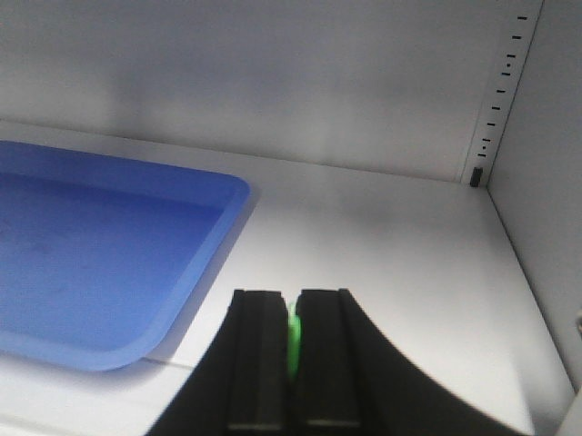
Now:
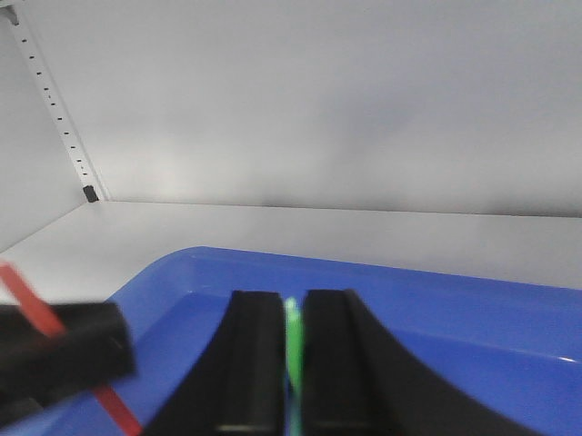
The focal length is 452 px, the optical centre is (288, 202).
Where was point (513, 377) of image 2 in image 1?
[179, 208]
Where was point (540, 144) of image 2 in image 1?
[234, 105]
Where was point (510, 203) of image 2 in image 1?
[219, 140]
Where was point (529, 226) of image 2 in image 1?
[224, 153]
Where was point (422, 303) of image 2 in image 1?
[142, 176]
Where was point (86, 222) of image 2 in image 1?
out of view
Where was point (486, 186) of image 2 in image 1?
[207, 128]
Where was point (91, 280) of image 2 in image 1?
out of view
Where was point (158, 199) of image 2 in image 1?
out of view
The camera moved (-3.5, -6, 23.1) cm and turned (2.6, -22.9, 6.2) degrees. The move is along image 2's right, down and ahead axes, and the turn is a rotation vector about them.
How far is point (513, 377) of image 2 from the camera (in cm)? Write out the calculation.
Same point in image 1: (179, 208)
Lens distortion: small
Without the rotation = (179, 208) rotated by (-2.6, 22.9, -6.2) degrees = (364, 230)
Disparity in x = 364 - 513 = -149 px
Pixels from centre = 364 - 288 = 76 px
Depth = (focal length * move right - pixels from centre * move ahead) / disparity = (452 * (-3.5) - 76 * 23.1) / (-149) = (-1582 - 1755.6) / (-149) = -3337.6 / (-149) = 22.4 cm
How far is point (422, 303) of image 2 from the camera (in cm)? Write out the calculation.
Same point in image 1: (142, 176)
Lens distortion: small
Without the rotation = (142, 176) rotated by (-2.6, 22.9, -6.2) degrees = (327, 203)
Disparity in y = 203 - 303 = -100 px
Pixels from centre = 203 - 202 = 1 px
Depth = (focal length * move down - pixels from centre * move ahead) / disparity = (452 * (-6) - 1 * 23.1) / (-100) = (-2712 - 23.1) / (-100) = -2735.1 / (-100) = 27.4 cm
